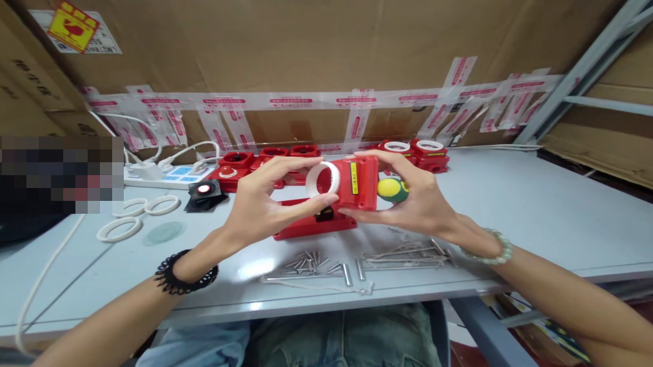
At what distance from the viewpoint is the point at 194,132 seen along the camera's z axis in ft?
1.46

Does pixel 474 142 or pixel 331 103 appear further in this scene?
pixel 474 142

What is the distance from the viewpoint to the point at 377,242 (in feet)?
1.01

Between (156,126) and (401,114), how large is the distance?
0.56m

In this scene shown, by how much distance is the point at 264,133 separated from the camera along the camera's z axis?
46.6 centimetres

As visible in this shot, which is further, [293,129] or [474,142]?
[474,142]

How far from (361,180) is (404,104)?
1.122 feet

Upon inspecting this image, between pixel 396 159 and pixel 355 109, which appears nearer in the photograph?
pixel 396 159

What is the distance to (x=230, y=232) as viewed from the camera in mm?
192

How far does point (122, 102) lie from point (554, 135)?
3.350ft

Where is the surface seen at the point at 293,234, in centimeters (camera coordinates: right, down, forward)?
(-5.0, 10.0, 31.6)

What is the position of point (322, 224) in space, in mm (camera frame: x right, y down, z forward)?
(-6, 84, 327)

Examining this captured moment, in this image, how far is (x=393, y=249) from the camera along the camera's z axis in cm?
30.0

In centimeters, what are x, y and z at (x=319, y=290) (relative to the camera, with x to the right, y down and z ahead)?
(-0.9, 16.1, 25.1)

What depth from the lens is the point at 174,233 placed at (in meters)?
0.32

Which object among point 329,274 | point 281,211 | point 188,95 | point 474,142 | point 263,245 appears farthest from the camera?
point 474,142

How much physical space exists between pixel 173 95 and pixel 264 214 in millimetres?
408

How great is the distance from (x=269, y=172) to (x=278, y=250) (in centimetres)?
17.1

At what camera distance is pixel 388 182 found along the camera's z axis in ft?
0.63

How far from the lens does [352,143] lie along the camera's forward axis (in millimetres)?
524

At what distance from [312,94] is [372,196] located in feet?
1.04

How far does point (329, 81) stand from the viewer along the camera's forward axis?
1.199 ft

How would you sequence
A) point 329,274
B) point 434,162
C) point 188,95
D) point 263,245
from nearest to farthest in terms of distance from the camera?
point 329,274
point 263,245
point 188,95
point 434,162
